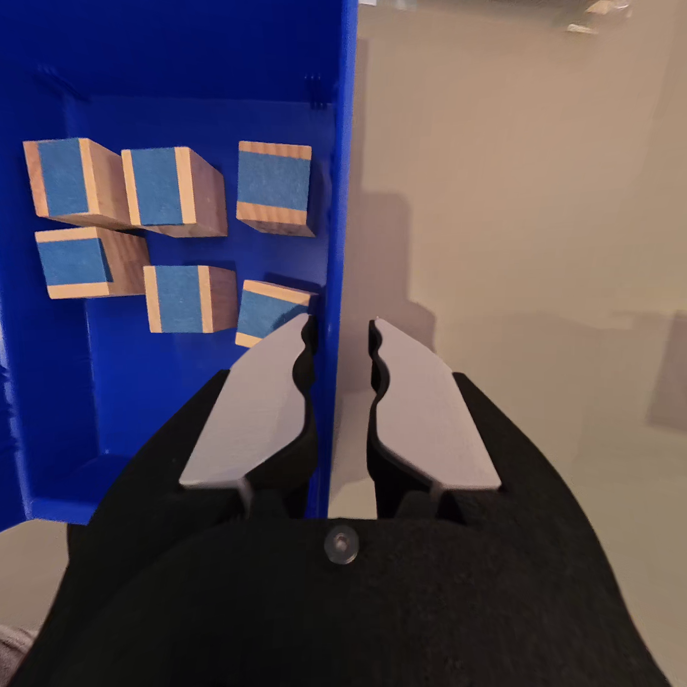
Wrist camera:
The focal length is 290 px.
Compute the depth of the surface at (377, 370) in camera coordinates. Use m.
0.100 metres
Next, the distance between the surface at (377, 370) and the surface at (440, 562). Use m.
0.059 metres
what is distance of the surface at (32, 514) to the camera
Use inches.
7.5 inches
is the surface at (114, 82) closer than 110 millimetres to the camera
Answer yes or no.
no
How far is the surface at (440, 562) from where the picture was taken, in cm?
4.7 centimetres
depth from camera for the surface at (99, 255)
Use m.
0.166 metres
